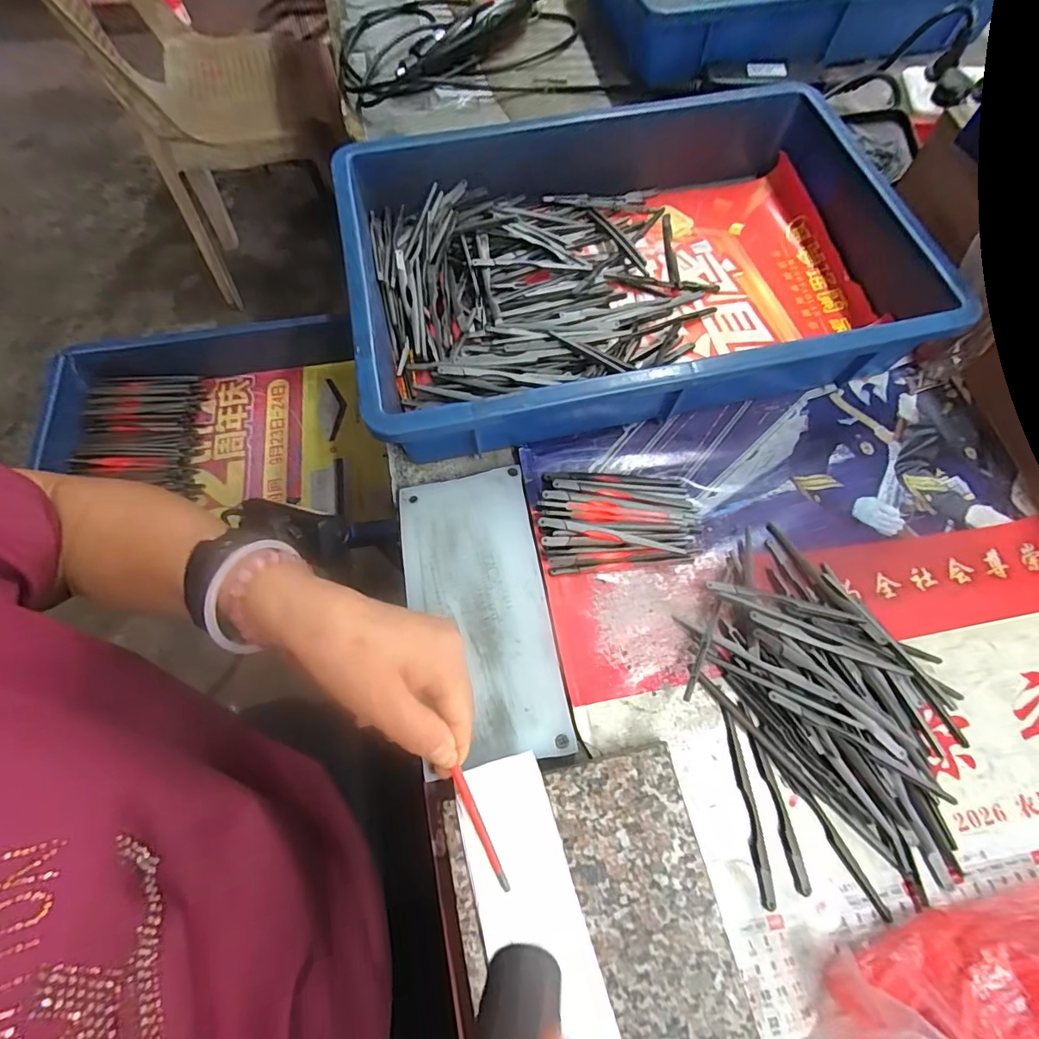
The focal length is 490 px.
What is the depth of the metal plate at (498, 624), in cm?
33.3
